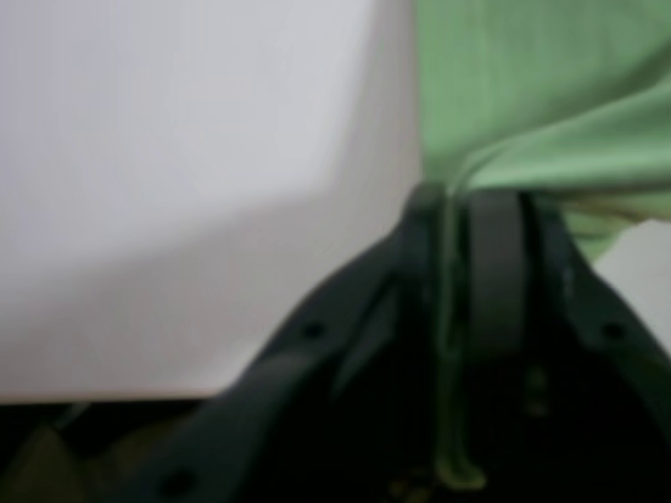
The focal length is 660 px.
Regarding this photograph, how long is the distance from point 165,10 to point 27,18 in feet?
0.193

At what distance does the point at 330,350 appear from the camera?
83mm

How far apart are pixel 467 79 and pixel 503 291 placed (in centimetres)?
9.9

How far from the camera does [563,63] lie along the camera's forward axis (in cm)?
16.5

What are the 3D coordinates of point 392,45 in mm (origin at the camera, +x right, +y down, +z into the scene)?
(19, -65, 212)

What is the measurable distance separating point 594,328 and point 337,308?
0.114 ft

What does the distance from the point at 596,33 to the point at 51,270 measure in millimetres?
214

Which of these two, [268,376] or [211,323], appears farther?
[211,323]

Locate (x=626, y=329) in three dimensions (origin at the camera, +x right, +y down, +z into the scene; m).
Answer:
(0.038, 0.010, 0.082)

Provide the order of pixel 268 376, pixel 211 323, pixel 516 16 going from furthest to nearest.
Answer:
pixel 211 323 > pixel 516 16 > pixel 268 376

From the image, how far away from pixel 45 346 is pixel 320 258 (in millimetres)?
119

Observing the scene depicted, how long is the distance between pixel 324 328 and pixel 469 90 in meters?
0.109

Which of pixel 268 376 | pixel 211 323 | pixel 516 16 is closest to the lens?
pixel 268 376

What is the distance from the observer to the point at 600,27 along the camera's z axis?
0.162 meters

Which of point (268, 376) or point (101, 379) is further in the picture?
point (101, 379)

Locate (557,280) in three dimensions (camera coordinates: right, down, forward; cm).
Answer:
(3.2, 0.4, 9.2)

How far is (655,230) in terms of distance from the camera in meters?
0.180

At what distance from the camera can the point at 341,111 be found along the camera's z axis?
0.221 metres

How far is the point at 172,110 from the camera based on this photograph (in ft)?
0.815

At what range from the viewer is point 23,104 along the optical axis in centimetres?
27.6

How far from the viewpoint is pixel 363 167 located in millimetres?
219

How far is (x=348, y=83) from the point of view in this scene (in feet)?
0.719
